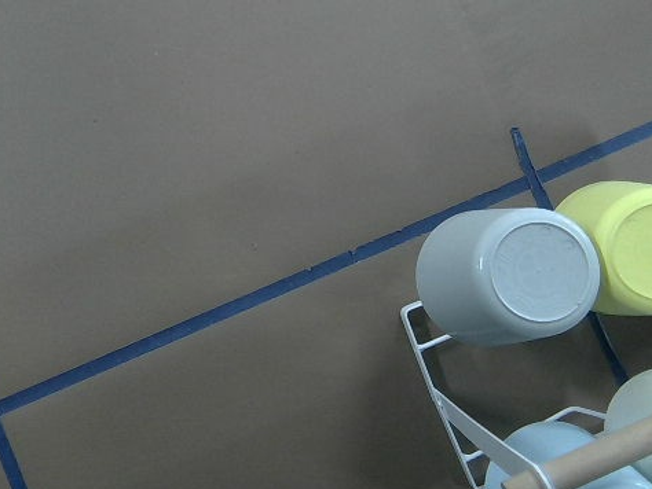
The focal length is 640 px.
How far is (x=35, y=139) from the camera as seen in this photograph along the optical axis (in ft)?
1.402

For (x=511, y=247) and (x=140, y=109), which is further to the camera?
(x=140, y=109)

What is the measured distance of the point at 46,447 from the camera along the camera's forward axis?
42.4cm

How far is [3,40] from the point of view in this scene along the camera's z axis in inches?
16.82

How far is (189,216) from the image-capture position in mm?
434

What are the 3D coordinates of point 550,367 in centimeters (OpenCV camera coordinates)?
(15.3, 8.4, 44.8)

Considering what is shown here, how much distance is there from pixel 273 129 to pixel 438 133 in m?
0.115

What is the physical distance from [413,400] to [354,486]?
0.070 meters

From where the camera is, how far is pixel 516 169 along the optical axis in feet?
1.476

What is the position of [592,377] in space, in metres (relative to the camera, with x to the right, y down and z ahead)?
(0.181, 0.090, 0.449)

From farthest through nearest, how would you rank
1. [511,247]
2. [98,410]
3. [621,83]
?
[621,83]
[98,410]
[511,247]

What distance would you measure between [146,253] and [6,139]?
4.91 inches

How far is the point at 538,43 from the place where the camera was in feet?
1.486

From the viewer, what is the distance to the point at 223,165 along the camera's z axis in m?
0.436

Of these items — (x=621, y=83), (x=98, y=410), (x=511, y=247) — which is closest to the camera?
(x=511, y=247)

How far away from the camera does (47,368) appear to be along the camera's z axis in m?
0.425

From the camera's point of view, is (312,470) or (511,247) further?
(312,470)

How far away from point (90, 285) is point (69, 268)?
0.059ft

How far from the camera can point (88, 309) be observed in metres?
0.428

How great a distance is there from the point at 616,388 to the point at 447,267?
0.211 m

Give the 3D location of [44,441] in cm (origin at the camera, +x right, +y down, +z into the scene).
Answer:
(-18.9, 13.2, 42.4)

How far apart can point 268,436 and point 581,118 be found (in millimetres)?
307
